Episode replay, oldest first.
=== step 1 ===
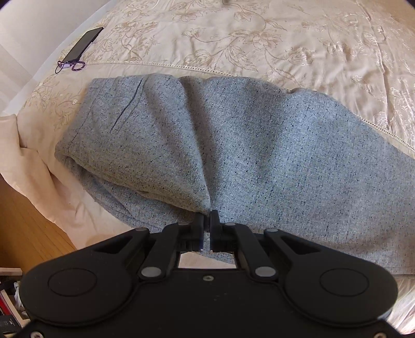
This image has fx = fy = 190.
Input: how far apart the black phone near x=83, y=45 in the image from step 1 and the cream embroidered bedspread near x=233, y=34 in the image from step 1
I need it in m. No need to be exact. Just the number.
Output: 0.44
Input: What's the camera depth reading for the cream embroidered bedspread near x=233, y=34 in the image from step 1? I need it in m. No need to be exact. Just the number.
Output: 0.29
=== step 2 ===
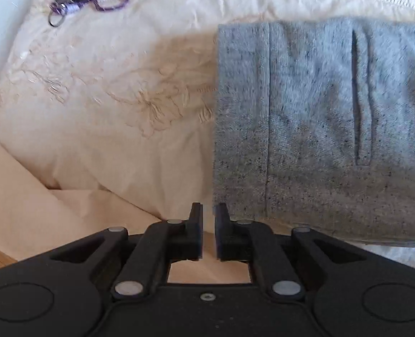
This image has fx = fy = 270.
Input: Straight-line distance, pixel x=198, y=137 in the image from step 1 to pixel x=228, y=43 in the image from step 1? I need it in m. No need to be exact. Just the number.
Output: 0.21
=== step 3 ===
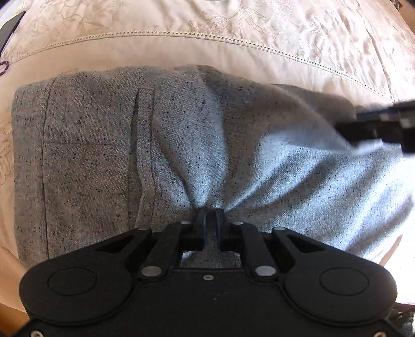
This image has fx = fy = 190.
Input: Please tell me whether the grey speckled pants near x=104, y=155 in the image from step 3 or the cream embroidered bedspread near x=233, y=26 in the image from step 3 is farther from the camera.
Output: cream embroidered bedspread
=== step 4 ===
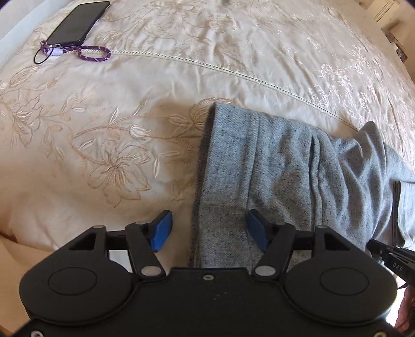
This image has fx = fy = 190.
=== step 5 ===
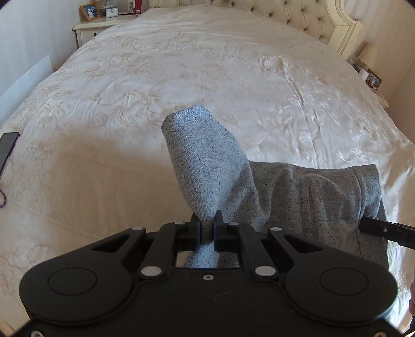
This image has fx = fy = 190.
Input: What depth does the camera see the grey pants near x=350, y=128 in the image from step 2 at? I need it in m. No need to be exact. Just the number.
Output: 0.18
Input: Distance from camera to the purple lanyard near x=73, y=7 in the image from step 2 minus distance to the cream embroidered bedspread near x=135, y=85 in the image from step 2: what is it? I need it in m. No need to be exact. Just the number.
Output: 0.04
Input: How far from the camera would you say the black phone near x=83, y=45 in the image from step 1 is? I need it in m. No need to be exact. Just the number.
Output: 0.38
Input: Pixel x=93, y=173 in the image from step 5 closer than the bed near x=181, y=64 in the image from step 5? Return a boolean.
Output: true
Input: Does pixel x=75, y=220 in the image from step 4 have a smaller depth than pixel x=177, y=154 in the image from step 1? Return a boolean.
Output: true
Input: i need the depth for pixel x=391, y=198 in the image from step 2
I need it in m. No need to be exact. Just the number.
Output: 0.16
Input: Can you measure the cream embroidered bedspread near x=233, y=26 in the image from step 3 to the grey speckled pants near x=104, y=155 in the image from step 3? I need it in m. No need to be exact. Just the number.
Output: 0.19
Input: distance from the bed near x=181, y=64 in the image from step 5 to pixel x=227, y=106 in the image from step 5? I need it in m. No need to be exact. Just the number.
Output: 0.24
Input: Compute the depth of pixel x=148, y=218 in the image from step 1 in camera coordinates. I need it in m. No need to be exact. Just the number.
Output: 0.19
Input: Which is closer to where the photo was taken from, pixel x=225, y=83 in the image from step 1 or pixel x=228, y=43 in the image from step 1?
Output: pixel x=225, y=83 in the image from step 1
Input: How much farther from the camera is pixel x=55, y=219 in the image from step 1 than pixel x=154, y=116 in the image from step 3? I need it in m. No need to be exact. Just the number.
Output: 0.14
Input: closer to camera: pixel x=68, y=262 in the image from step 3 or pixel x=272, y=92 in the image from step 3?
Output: pixel x=68, y=262 in the image from step 3
